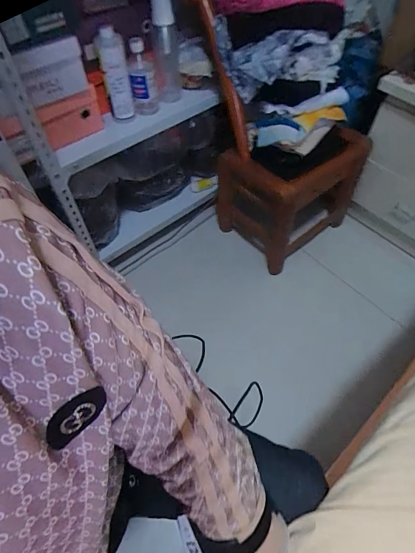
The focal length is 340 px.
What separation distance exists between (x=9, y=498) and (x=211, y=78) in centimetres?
93.9

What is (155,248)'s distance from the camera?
119.6cm

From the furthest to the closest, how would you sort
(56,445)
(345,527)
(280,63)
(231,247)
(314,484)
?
(231,247)
(280,63)
(314,484)
(345,527)
(56,445)

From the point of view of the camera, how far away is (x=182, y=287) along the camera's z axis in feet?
4.01

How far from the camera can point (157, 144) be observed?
92.0 cm

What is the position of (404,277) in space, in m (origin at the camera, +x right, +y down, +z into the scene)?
(0.645, 0.003, 1.107)

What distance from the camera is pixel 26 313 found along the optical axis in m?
0.15

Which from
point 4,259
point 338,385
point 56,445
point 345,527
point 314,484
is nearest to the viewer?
point 4,259

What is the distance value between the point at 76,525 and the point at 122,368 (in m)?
0.12

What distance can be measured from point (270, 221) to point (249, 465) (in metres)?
0.82

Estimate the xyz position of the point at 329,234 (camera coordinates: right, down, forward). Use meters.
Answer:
(0.437, -0.151, 1.212)

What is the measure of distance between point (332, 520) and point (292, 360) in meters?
0.76

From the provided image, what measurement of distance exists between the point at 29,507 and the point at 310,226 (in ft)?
3.90

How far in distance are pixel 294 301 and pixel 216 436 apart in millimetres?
905

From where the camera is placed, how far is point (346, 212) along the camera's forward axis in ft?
3.99

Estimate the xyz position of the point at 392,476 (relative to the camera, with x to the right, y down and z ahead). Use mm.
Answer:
(229, 247, 418)

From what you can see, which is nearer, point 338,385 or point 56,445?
point 56,445

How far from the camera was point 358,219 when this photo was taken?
120.1 centimetres

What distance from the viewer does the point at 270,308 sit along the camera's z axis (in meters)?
1.18

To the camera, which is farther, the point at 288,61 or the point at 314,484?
the point at 288,61

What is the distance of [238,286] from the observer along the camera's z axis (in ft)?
3.96

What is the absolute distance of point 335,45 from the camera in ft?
2.71
